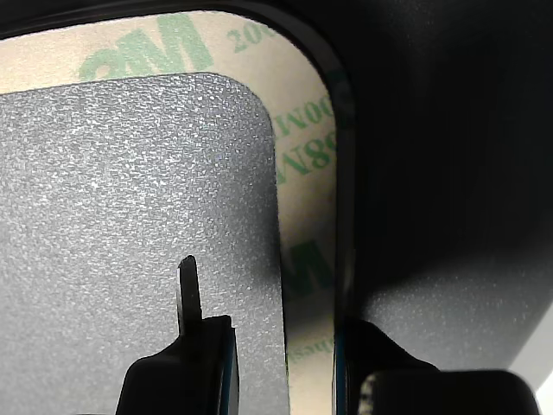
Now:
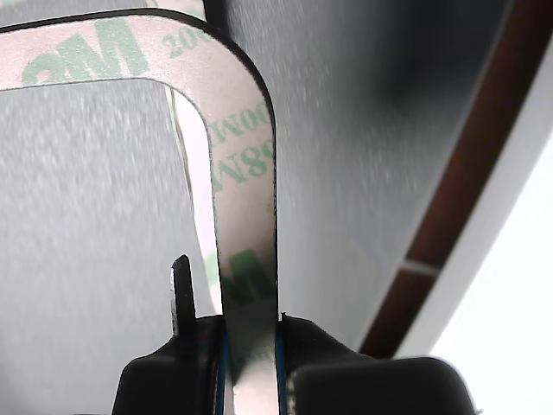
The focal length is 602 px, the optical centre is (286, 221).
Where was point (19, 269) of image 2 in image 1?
[56, 382]
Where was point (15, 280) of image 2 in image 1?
[50, 392]
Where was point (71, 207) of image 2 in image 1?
[124, 334]
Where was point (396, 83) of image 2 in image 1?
[525, 234]
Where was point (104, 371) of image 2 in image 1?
out of view
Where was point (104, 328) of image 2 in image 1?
out of view
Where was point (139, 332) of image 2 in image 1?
out of view
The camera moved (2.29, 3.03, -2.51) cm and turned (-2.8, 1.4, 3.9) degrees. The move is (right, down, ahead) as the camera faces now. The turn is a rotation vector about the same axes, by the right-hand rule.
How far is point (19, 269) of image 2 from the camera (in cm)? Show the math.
In image 1: (56, 382)
Lens distortion: too large to triangulate
Depth by eye ≈ 19.3 cm
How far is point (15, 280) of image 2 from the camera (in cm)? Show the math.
In image 1: (50, 392)
Lens distortion: too large to triangulate
Depth by eye ≈ 19.6 cm
